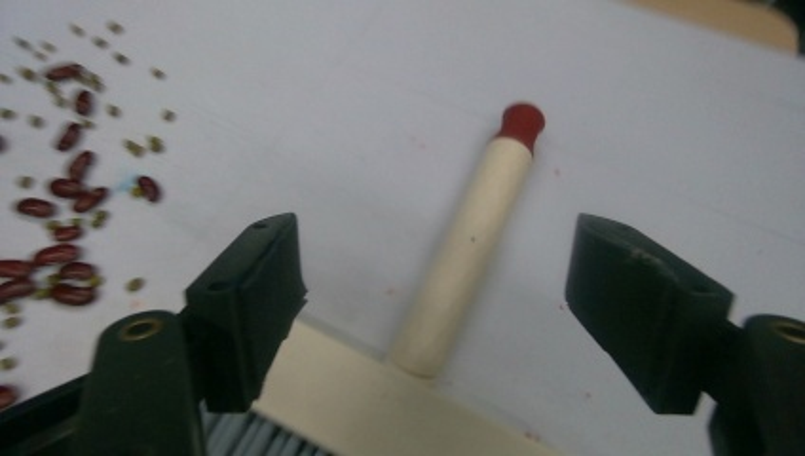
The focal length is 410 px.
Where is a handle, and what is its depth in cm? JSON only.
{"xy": [426, 337], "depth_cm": 16.3}
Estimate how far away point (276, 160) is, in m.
0.20
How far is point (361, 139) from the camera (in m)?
0.21
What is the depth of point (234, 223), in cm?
18.2
